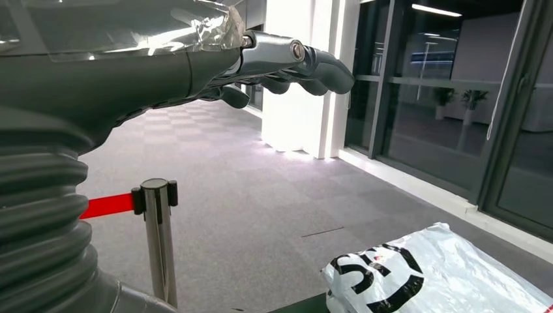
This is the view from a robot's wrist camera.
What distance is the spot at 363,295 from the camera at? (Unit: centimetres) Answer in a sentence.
The range from the camera to the spot at 363,295 is 44.6 cm.
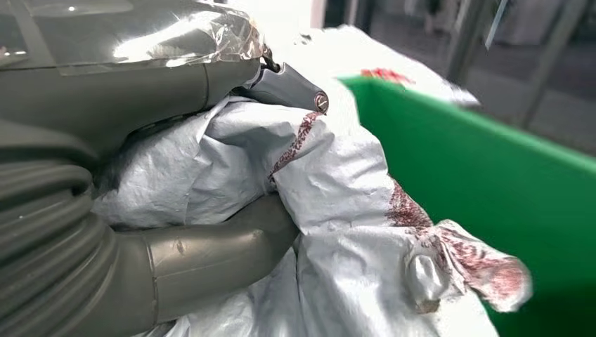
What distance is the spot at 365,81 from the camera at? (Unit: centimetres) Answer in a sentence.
The range from the camera to the spot at 365,81 is 31.9 cm.
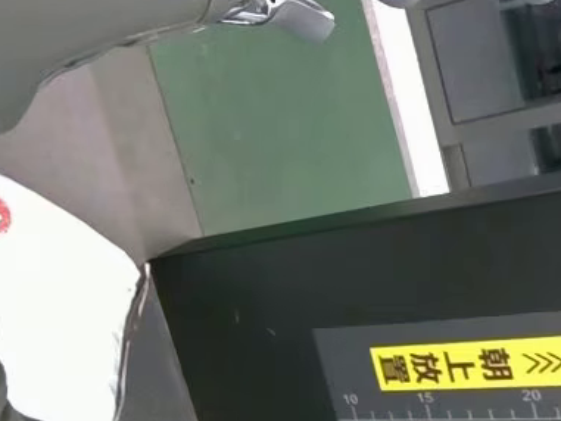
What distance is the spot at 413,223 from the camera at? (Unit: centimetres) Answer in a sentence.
The range from the camera to the spot at 413,223 is 27.0 cm.
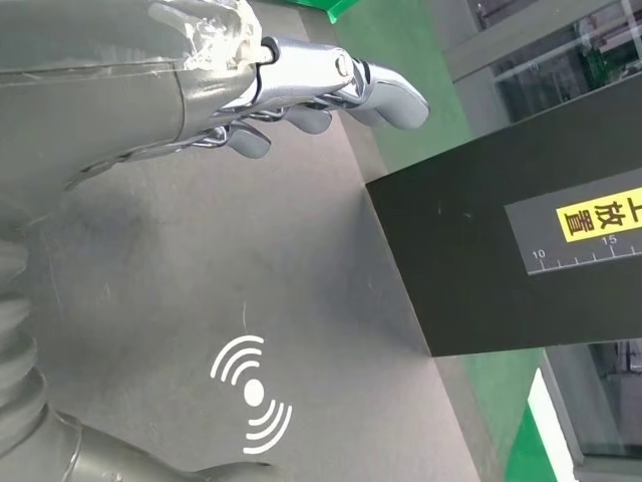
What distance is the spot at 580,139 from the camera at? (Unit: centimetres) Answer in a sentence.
The range from the camera to the spot at 580,139 is 24.7 cm.
